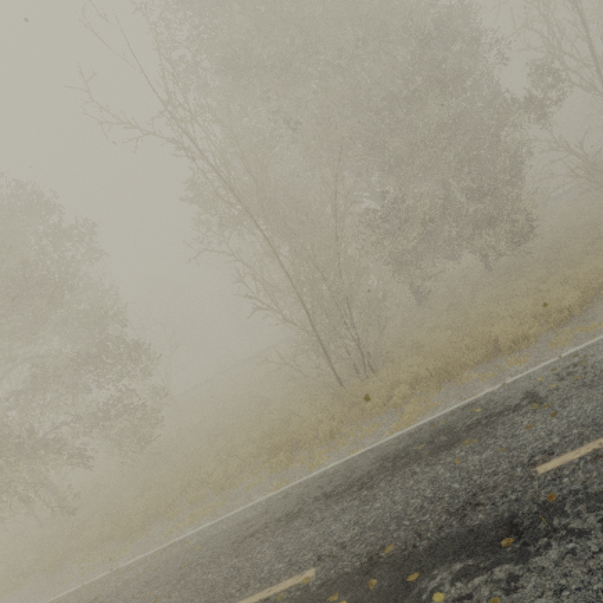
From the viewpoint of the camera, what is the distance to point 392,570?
535 centimetres

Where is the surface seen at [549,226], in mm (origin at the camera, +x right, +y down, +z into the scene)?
(14645, -4342, 24945)

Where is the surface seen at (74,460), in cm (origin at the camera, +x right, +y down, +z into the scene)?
(-782, 564, 1609)

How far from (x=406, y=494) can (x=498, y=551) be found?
2204mm

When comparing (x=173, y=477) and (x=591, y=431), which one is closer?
(x=591, y=431)

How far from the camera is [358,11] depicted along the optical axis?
656 inches

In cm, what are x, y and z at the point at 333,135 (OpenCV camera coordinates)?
(99, -467, 1295)

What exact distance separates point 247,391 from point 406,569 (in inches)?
815

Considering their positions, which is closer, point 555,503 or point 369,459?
point 555,503

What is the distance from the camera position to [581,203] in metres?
27.8

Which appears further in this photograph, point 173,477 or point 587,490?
point 173,477

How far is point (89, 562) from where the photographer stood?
41.8 ft

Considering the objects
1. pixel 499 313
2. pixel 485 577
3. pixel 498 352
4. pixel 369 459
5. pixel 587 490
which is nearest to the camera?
pixel 485 577

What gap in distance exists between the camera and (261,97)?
53.7 ft

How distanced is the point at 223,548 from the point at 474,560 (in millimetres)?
5475

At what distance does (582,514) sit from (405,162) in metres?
15.1

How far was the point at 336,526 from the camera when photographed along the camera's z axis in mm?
7072

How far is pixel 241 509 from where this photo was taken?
10117mm

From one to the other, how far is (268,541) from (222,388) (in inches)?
949

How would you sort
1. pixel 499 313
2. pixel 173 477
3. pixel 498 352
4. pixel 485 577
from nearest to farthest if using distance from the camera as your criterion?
pixel 485 577 → pixel 498 352 → pixel 499 313 → pixel 173 477

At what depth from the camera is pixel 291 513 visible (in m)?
8.42
